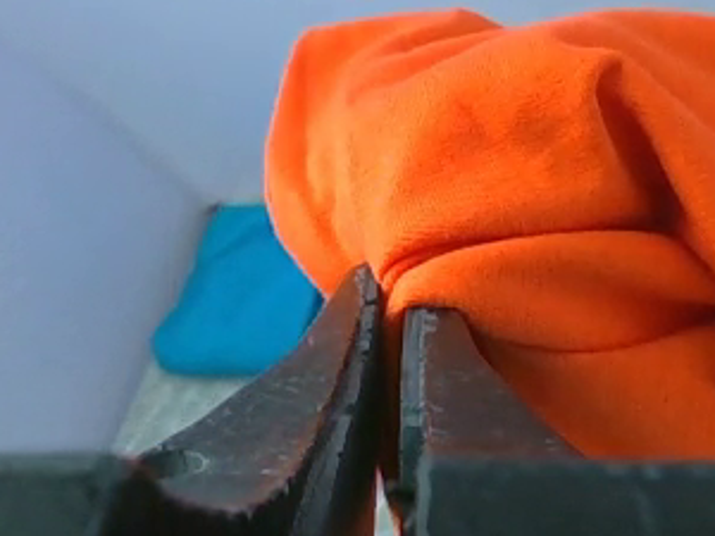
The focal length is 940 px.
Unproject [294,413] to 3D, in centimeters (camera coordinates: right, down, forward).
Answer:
(-0.6, 1.3, 8.8)

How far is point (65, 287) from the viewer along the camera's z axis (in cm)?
107.3

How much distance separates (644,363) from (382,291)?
0.039 m

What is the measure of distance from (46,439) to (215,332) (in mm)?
230

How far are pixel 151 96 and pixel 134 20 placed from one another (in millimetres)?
126

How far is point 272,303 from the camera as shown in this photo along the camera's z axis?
92.8 cm

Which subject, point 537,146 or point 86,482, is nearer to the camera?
point 86,482

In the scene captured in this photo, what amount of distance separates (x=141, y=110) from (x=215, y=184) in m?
0.140

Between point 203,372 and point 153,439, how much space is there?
8.7 centimetres

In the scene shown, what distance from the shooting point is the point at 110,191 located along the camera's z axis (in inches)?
44.57

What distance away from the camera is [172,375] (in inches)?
40.58

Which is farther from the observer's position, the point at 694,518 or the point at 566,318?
the point at 566,318

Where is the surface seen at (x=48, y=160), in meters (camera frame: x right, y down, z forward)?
(-0.346, -0.123, 1.076)

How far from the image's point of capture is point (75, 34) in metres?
0.987

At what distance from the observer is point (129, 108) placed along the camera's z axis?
1.082m

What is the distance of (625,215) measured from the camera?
0.131 meters

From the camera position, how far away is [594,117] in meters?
0.128

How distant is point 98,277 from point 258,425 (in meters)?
1.060

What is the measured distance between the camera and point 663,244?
0.428ft

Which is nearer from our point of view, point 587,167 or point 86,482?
point 86,482

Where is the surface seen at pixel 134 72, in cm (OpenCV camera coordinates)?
(-24.0, -21.2, 101.6)
